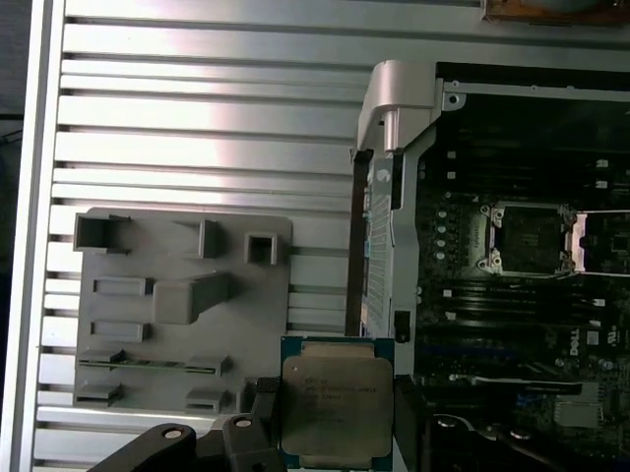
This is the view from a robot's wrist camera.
> What's the depth to the cpu in centimetres? Leave out the unit.
14.9
